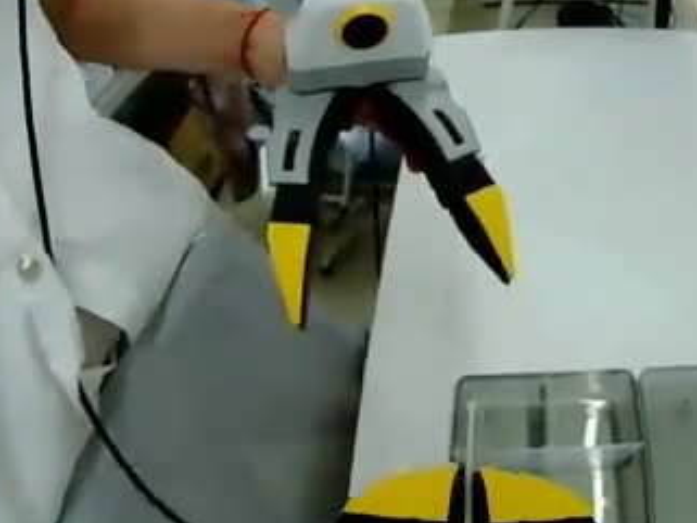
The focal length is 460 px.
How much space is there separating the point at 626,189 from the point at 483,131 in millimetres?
183

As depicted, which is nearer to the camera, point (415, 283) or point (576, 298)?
point (576, 298)

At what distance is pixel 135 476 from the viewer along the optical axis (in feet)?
0.713

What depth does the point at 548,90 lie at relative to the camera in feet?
1.706

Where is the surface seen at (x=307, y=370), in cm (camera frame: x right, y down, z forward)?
(-3.2, 7.8, 33.1)

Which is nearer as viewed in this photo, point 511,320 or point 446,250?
point 511,320

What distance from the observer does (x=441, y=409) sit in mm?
315

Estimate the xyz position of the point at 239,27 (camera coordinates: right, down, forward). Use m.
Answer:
(-0.084, -0.159, 0.286)

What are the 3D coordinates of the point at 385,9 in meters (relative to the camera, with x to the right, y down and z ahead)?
(0.011, -0.117, 0.191)

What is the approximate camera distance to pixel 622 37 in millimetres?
565

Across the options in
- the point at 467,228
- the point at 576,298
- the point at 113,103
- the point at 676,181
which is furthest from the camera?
the point at 113,103

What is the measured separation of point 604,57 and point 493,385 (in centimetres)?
53.5

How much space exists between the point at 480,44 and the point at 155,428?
67.3 centimetres

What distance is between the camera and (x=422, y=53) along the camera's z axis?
0.220m

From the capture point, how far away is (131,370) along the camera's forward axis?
245 millimetres

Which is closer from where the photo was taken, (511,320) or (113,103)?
(511,320)

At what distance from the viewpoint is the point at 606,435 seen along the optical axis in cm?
25.7

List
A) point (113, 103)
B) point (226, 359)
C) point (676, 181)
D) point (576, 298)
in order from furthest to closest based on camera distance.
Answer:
1. point (113, 103)
2. point (676, 181)
3. point (576, 298)
4. point (226, 359)

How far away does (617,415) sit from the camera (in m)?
0.260

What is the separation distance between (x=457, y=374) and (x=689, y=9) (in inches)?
119.69

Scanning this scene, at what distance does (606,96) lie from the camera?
1.576 feet

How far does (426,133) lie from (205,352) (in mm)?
184

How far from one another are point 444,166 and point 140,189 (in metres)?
0.178
